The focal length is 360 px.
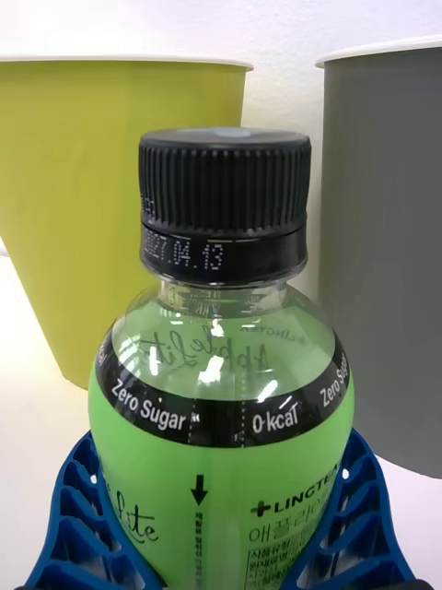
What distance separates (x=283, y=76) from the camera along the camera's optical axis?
1.003 ft

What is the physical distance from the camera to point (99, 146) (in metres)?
0.192

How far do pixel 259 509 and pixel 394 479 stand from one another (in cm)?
19.2

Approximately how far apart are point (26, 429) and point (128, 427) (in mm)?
231

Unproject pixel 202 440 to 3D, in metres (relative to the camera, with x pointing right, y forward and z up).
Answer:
(-0.004, 0.076, -0.030)

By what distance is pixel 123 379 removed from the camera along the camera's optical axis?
85mm

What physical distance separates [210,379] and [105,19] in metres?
0.382

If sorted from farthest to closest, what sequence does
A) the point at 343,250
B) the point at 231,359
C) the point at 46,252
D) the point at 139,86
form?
1. the point at 46,252
2. the point at 343,250
3. the point at 139,86
4. the point at 231,359

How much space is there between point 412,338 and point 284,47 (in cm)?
25.6

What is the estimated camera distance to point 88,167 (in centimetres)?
19.8

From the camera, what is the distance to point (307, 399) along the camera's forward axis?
0.083m

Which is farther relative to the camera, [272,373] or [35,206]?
[35,206]

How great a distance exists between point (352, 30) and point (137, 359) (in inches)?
12.42

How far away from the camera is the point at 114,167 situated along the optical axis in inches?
7.80

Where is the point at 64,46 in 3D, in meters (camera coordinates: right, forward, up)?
(-0.152, 0.350, 0.244)

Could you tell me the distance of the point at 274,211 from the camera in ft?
0.246

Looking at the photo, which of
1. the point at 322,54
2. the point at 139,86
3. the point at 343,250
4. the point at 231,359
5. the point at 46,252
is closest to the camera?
the point at 231,359

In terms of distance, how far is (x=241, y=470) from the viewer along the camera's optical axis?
77mm

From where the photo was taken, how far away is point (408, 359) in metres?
0.198

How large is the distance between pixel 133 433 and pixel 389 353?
169 millimetres

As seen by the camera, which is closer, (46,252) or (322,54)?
(46,252)

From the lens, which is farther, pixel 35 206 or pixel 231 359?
pixel 35 206

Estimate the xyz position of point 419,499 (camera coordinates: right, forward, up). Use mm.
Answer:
(122, 218, -124)
